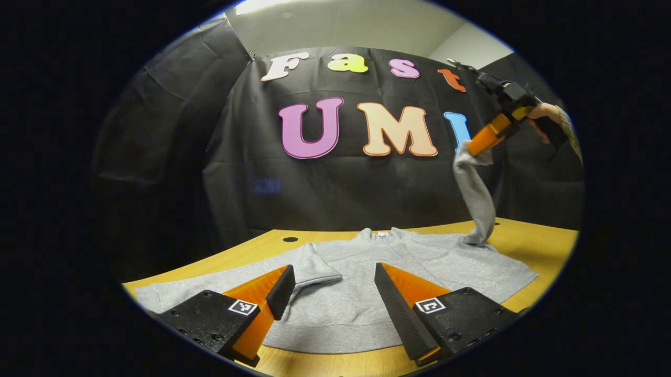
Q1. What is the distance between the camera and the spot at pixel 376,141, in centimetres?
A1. 61.5cm.

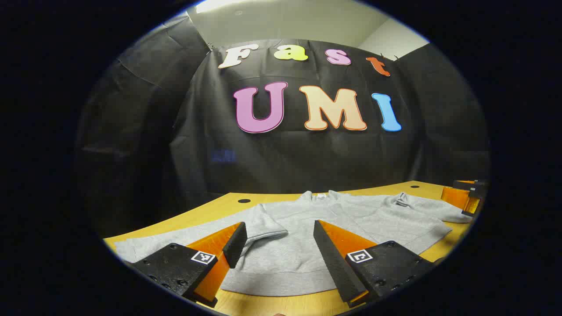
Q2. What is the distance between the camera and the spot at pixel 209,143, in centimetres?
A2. 71.1cm.

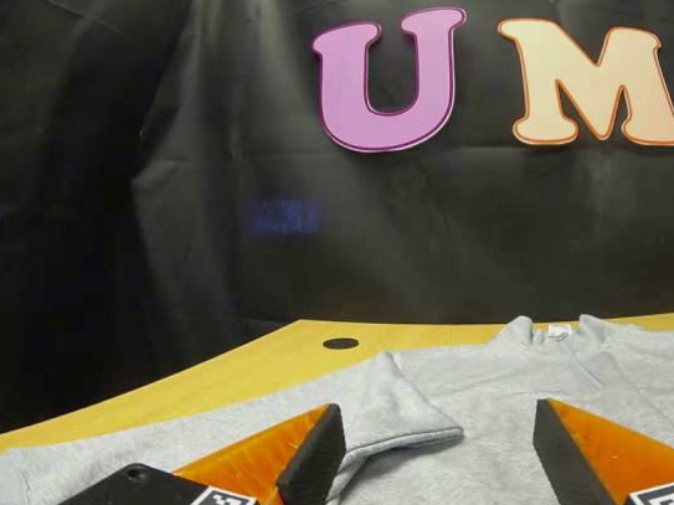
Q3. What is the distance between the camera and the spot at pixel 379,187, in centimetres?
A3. 67.7cm.

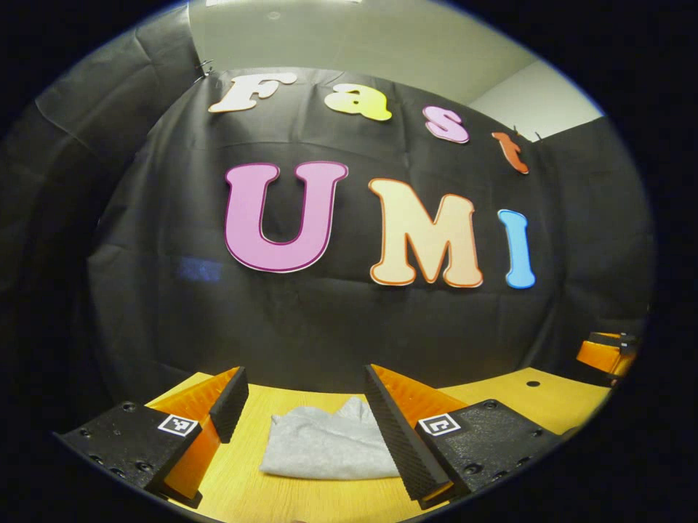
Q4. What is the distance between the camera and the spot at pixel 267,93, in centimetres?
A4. 56.9cm.

